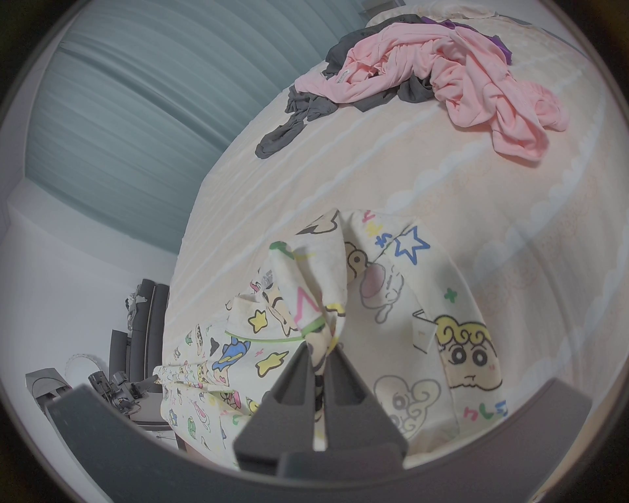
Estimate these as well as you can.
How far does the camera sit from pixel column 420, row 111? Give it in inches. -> 5.6 in.
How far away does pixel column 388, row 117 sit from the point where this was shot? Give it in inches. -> 6.7 in.
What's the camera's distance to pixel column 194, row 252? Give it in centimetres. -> 46.3 cm.
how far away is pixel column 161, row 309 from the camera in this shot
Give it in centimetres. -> 140.4 cm.
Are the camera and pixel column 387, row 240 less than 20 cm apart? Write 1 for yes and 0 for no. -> 1
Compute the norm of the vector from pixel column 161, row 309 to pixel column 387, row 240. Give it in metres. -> 2.236 m.
